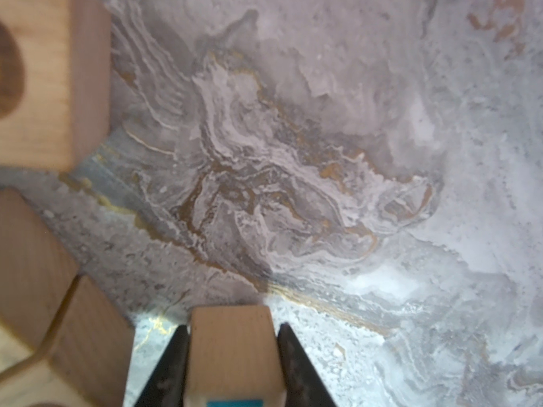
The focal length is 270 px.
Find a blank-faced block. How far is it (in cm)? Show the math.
Pixel: (233, 385)
Edges: (188, 366), (281, 366)
Span in the image = 281 - 188 = 93 px
Actual span ~ 2.7 cm
Depth = focal length * actual span / span in the image = 270 * 2.7 / 93 = 7.8 cm
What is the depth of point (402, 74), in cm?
8.6
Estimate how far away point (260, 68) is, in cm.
7.7
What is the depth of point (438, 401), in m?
0.161
